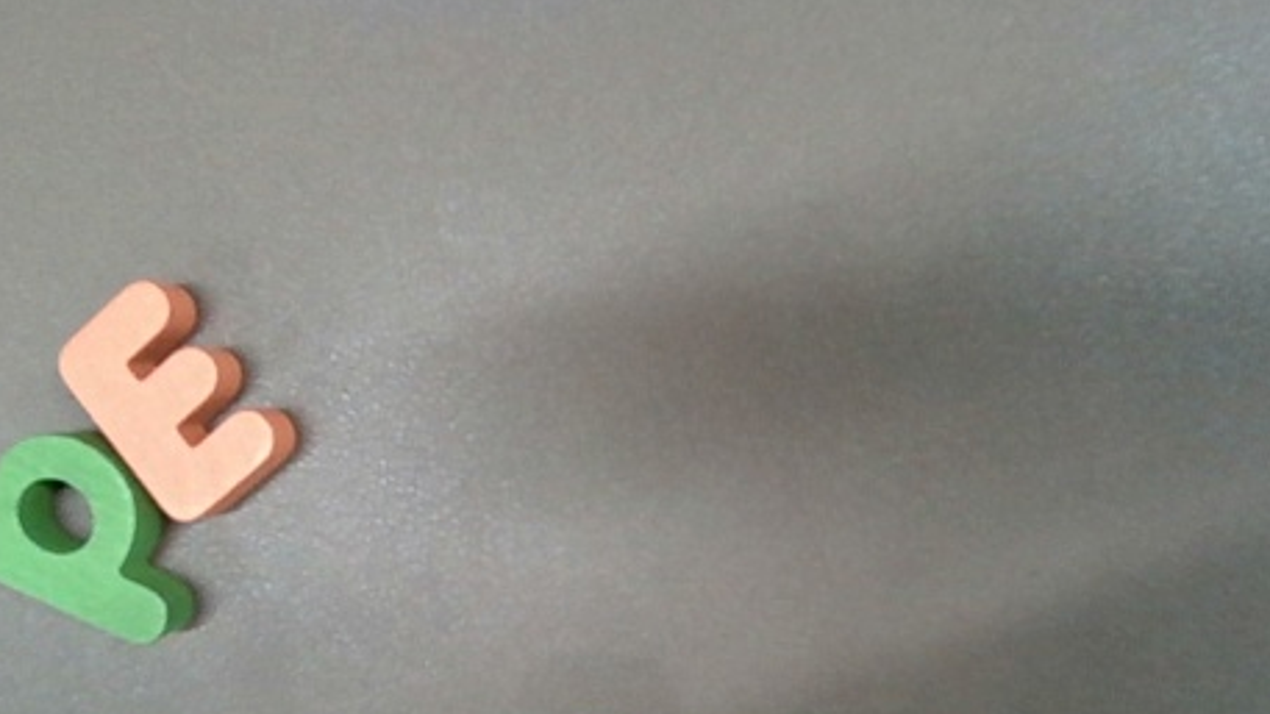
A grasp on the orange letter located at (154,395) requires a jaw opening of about 2.1 cm.
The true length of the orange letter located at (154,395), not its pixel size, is 3.3 cm.
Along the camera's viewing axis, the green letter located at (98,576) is 15.5 cm out.
